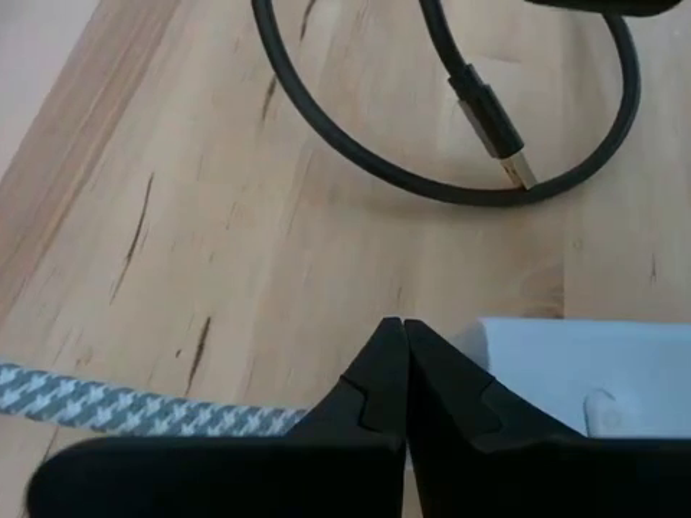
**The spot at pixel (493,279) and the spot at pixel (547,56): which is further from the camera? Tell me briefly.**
The spot at pixel (547,56) is further away.

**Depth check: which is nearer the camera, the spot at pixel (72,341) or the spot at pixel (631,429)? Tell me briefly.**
Closer: the spot at pixel (631,429)

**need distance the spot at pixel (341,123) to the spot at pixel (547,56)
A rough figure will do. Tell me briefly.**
It comes to 0.09 m.

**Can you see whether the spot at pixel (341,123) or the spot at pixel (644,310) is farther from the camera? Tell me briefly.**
The spot at pixel (341,123) is further away.

